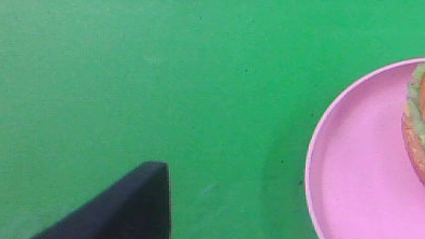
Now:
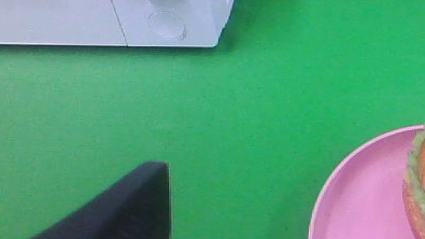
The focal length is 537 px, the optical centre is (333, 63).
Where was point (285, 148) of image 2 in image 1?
[281, 82]
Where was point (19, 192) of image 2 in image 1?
[7, 125]
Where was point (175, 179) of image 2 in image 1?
[168, 113]
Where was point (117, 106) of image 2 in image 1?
[106, 39]
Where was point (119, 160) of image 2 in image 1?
[109, 94]
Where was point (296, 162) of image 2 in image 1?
[292, 96]
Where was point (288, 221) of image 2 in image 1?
[285, 154]
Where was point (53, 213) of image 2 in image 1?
[42, 147]
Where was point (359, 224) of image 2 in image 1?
[357, 157]
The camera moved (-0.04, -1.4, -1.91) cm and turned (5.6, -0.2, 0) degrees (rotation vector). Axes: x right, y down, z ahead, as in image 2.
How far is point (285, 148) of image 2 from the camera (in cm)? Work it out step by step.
In image 1: (281, 82)
Lens distortion: small
Corrected for the turn = (281, 82) rotated by (-5.6, 0.2, 0) degrees = (282, 135)
Disparity in y = 135 - 148 = -13 px
Pixels from centre = 135 - 63 = 72 px
Depth = (focal length * move down - pixels from centre * move ahead) / disparity = (537 * (-1.4) - 72 * (-1.91)) / (-13) = (-751.8 - (-137.52)) / (-13) = -614.28 / (-13) = 47.3 cm
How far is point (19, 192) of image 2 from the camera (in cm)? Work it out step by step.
In image 1: (7, 125)
Lens distortion: too large to triangulate
Depth ~ 43.7 cm
